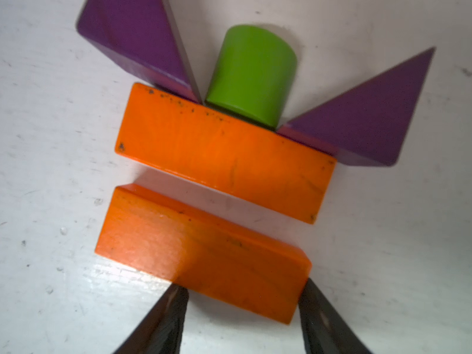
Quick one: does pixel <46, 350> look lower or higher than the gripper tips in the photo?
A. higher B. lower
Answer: B.
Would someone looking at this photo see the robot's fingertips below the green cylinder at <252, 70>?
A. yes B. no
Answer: A.
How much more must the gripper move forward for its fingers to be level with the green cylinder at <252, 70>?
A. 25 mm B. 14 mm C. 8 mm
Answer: A.
